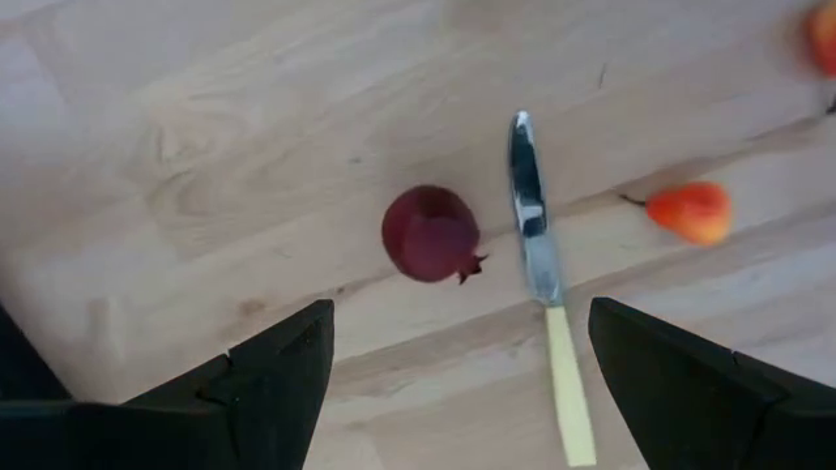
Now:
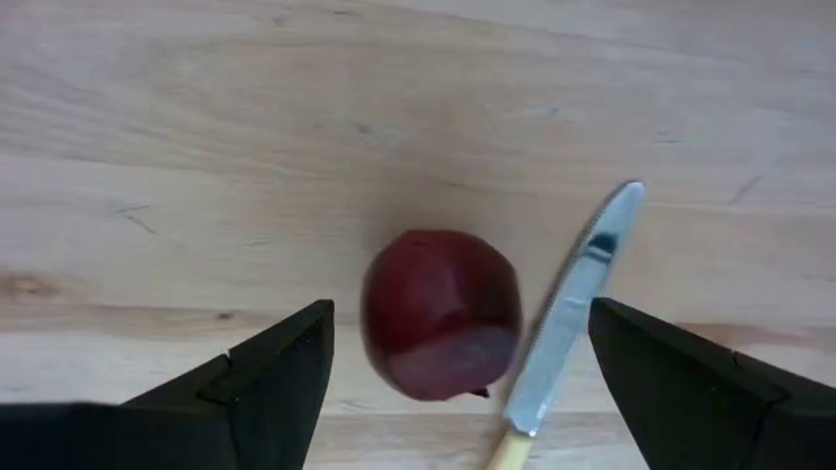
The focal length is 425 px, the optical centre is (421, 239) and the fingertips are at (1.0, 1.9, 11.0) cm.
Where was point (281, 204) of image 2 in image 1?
[340, 216]
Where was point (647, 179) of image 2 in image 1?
[530, 104]
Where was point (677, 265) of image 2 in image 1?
[594, 145]
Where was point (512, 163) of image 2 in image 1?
[443, 137]
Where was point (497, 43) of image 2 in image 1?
[393, 88]
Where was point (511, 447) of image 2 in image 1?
[550, 317]
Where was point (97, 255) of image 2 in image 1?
[274, 279]
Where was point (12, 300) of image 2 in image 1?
[249, 317]
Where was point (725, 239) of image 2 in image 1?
[617, 111]
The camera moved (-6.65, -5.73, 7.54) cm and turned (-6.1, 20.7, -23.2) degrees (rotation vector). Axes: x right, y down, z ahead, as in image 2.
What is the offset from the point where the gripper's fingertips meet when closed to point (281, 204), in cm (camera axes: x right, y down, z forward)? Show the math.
Same point in image 1: (340, 216)
Lens distortion: small
With the camera's turn undone = (340, 216) rotated by (6.1, -20.7, 23.2) degrees = (192, 95)
Shift in y = 95 - 204 = -109 px
Pixels from centre = 95 - 239 = -144 px
Depth = (focal length · move down - pixels from centre · move ahead) / shift = (425 · (-5.73) - (-144) · 7.54) / (-109) = (-2435.25 - (-1085.76)) / (-109) = -1349.49 / (-109) = 12.4 cm
Right of the camera = (x - centre x) · depth / focal length = (281 - 421) · 12.4 / 425 = -4.1 cm
Down from the camera = (y - centre y) · depth / focal length = (204 - 239) · 12.4 / 425 = -1.0 cm
Offset = (right, down, depth) - fingertips = (-4.1, -1.0, 12.4) - (1.0, 1.9, 11.0) = (-5.1, -2.9, 1.4) cm
Between the fingers? no
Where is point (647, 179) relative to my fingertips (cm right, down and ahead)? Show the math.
Same point in image 1: (530, 104)
Lens distortion: small
With the camera's turn undone = (530, 104) rotated by (6.1, -20.7, 23.2) degrees = (432, 84)
Shift in x = 432 - 647 = -215 px
Pixels from centre = 432 - 421 = 11 px
Depth = (focal length · move right - pixels from centre · move ahead) / shift = (425 · (-6.65) - 11 · 7.54) / (-215) = (-2826.25 - 82.94) / (-215) = -2909.19 / (-215) = 13.5 cm
Right of the camera = (x - centre x) · depth / focal length = (647 - 421) · 13.5 / 425 = 7.2 cm
Down from the camera = (y - centre y) · depth / focal length = (179 - 239) · 13.5 / 425 = -1.9 cm
Offset = (right, down, depth) - fingertips = (7.2, -1.9, 13.5) - (1.0, 1.9, 11.0) = (6.2, -3.8, 2.5) cm
Between the fingers? no
